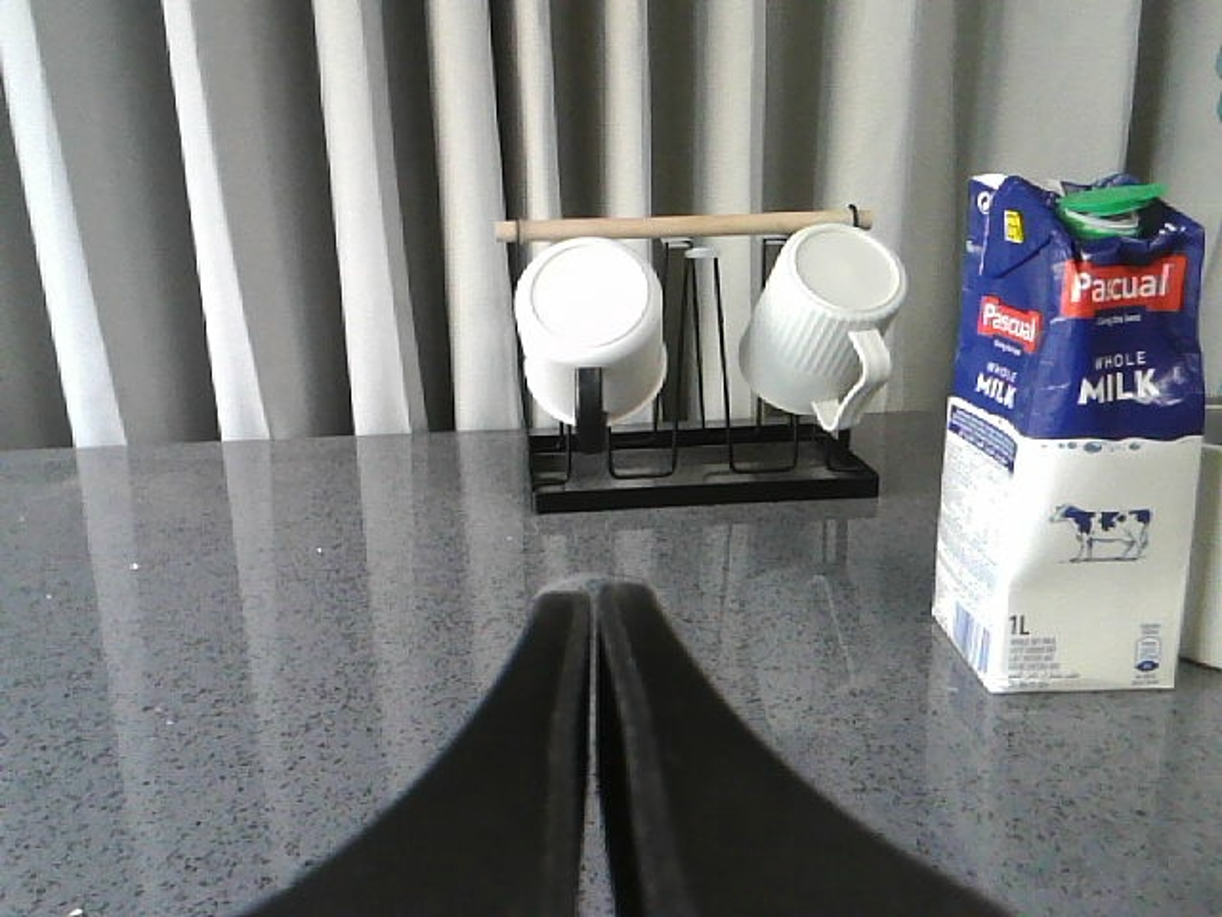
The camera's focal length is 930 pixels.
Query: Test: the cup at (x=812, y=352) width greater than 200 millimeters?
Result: nope
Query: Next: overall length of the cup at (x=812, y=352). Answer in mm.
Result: 116
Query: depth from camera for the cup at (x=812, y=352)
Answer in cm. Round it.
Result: 55
